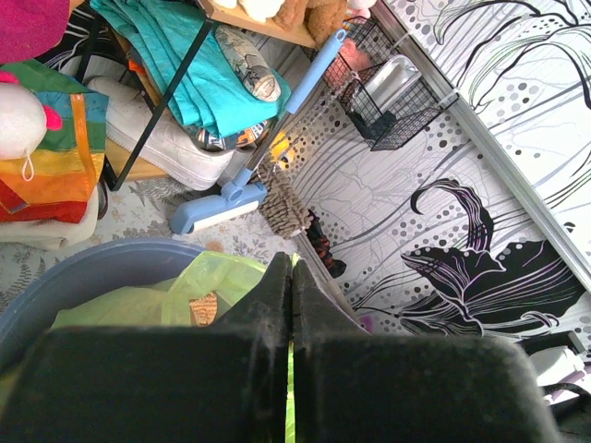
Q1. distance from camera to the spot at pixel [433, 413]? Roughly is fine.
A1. 3cm

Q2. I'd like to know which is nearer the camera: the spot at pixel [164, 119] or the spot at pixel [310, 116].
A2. the spot at pixel [164, 119]

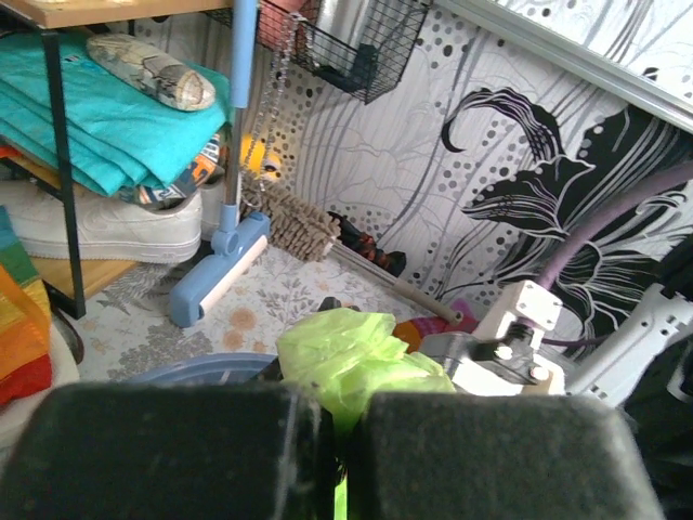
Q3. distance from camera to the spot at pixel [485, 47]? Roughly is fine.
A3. 62cm

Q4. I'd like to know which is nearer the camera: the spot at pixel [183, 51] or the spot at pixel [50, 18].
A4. the spot at pixel [50, 18]

